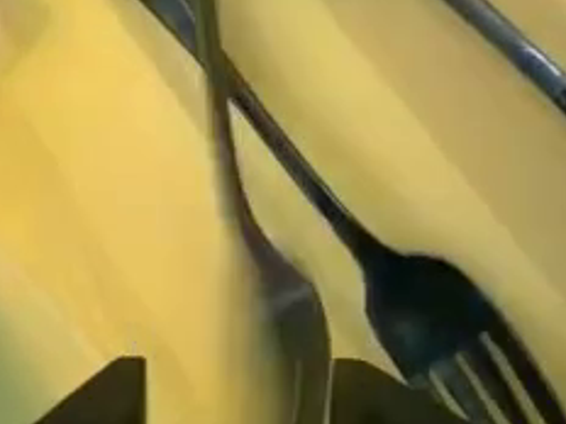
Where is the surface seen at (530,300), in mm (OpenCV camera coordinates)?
(51, 19, 175)

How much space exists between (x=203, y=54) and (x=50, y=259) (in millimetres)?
78

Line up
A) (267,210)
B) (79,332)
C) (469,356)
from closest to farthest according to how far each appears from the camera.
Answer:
1. (469,356)
2. (267,210)
3. (79,332)

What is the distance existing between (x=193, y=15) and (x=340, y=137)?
0.050 meters

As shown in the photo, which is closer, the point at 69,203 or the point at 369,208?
the point at 369,208

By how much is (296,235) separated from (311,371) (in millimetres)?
34

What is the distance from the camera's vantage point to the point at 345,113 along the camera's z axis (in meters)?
0.191

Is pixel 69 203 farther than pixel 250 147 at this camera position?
Yes

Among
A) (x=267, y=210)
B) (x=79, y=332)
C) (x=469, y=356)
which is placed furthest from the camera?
(x=79, y=332)

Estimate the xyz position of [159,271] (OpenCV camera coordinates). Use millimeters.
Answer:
(-34, 17, 215)

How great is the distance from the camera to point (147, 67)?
0.215 m

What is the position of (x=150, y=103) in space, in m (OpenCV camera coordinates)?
(-0.037, -0.029, 0.215)

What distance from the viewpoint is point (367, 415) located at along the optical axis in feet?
0.296

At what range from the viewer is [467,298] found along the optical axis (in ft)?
0.583

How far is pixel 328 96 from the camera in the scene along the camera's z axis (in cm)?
19.3

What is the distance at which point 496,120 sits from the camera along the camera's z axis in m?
0.175

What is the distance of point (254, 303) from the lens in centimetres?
20.2

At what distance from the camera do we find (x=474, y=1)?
0.173 meters

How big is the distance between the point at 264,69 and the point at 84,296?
0.276ft

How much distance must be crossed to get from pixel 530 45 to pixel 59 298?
14.3cm

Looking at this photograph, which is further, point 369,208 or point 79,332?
point 79,332

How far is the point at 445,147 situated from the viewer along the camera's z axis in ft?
0.593

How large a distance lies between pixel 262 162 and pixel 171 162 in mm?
27
